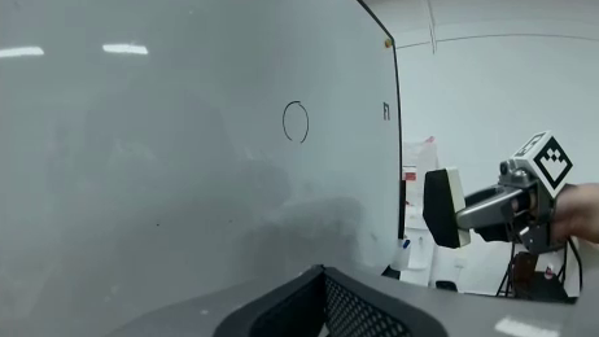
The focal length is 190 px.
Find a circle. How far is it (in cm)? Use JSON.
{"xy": [294, 119], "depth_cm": 30.5}
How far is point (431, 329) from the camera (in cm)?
5.0
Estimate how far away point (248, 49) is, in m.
0.232
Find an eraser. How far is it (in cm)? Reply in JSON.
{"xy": [444, 209], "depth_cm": 23.9}
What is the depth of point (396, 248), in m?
0.686
